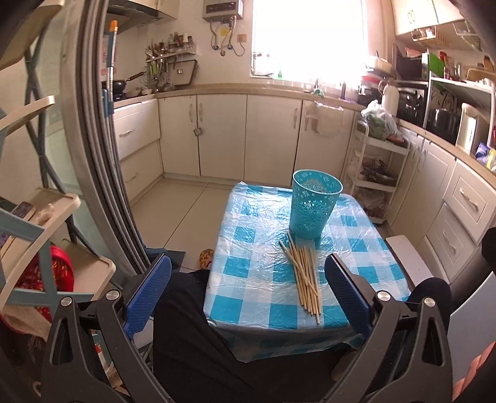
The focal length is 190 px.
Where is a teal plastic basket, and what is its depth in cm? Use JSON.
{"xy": [312, 210], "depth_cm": 44.4}
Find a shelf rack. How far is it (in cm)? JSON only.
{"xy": [360, 133], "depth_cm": 95.1}
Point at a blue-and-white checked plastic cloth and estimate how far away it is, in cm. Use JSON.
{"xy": [252, 304], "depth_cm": 33.5}
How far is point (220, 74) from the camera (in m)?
1.499
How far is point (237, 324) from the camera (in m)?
0.296
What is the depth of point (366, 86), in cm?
115.1
